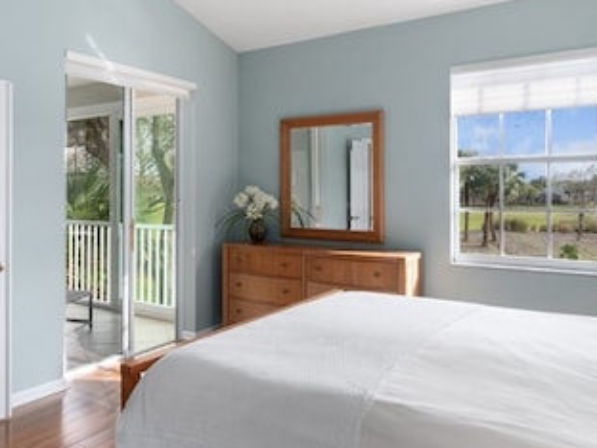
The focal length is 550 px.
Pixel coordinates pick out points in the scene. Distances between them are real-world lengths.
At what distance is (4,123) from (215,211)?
8.07 ft

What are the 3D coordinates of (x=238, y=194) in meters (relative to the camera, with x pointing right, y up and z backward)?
(-0.63, 0.31, -5.52)

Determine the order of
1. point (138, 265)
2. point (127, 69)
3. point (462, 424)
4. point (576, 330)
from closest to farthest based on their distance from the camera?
point (462, 424) → point (576, 330) → point (127, 69) → point (138, 265)

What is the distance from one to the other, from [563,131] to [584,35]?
0.69 meters

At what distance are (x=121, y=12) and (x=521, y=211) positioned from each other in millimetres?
3449

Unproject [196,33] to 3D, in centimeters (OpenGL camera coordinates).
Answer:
(-95, 176, -486)

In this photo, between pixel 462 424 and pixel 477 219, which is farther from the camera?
pixel 477 219

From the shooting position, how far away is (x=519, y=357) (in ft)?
7.25

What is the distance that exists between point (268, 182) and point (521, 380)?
147 inches

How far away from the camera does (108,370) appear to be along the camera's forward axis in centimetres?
409

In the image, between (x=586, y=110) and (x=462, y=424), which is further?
(x=586, y=110)

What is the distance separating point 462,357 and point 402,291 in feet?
7.58

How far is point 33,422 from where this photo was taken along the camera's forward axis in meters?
3.12

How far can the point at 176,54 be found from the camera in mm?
4605

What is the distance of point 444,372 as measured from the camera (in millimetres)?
2041

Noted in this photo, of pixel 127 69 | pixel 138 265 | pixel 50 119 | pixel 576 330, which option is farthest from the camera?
pixel 138 265

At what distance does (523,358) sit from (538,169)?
2.67 metres

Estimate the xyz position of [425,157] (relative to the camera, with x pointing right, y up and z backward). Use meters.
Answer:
(1.02, 0.57, -4.76)

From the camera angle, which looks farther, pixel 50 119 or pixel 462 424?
pixel 50 119

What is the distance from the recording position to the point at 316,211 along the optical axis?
5265mm

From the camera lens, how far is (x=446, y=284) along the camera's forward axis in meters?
4.76

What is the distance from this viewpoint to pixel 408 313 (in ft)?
9.58

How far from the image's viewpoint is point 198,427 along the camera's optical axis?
1921mm
